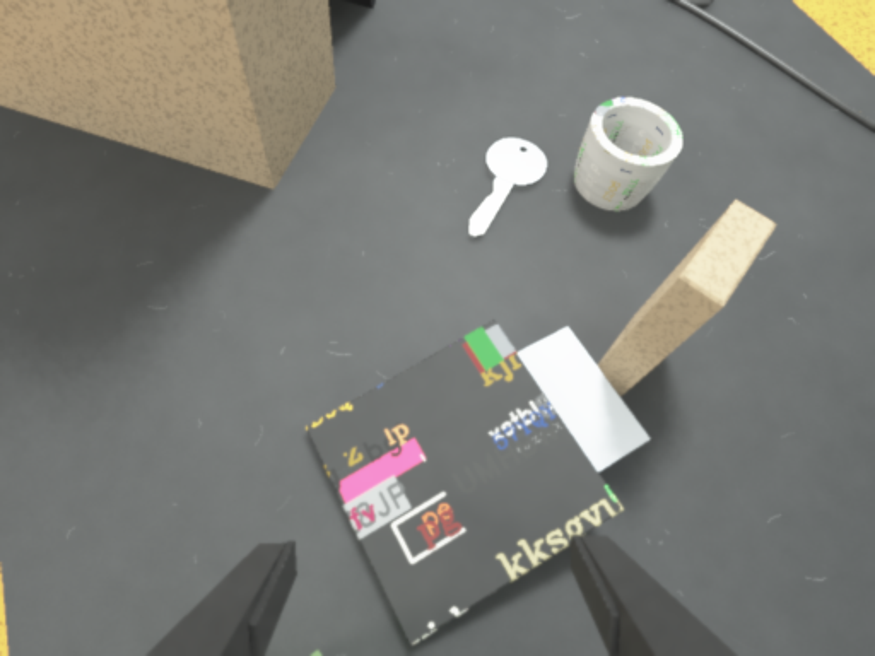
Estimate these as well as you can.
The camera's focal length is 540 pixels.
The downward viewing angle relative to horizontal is 62°.
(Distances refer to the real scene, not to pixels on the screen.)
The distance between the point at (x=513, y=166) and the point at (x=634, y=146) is 2 inches.
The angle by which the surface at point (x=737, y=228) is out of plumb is 90°.
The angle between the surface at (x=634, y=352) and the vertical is 0°.
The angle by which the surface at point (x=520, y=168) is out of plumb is 90°.
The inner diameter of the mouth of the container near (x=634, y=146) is 1 inch.
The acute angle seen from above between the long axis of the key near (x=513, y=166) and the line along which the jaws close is 53°.
